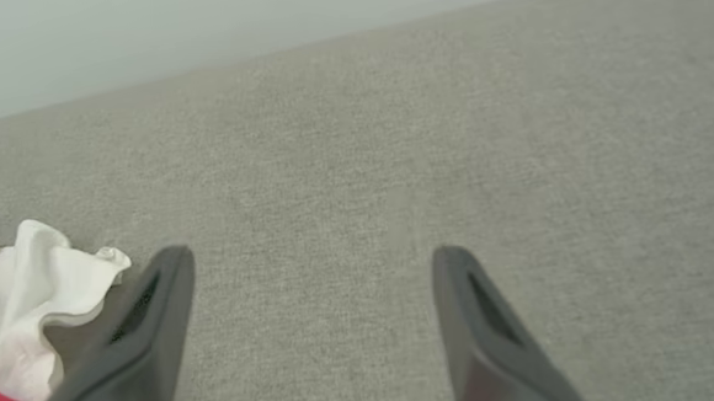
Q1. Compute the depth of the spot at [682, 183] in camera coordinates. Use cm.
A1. approx. 26.6 centimetres

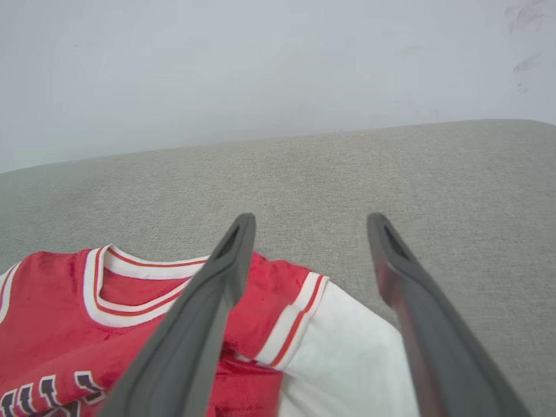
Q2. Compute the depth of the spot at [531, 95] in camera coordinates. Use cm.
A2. approx. 49.6 centimetres

